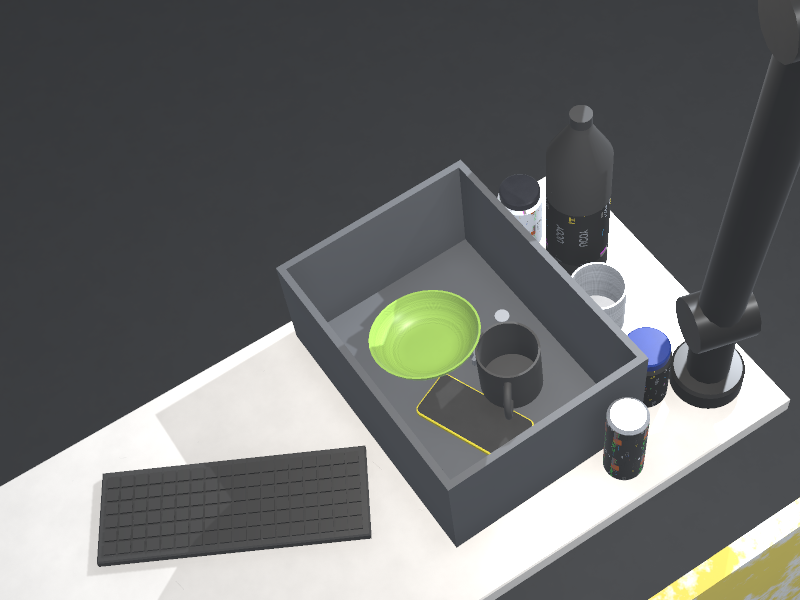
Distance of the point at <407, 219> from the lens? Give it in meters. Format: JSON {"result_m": 1.79}
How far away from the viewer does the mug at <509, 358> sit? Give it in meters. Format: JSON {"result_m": 1.77}
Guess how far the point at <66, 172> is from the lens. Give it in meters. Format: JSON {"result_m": 3.22}
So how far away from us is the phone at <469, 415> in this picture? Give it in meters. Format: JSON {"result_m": 1.74}
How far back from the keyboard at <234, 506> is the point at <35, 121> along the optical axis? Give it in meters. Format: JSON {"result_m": 1.64}
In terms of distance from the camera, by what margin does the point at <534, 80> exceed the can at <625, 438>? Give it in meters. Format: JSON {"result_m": 1.66}
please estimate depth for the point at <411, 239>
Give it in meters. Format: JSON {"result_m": 1.83}
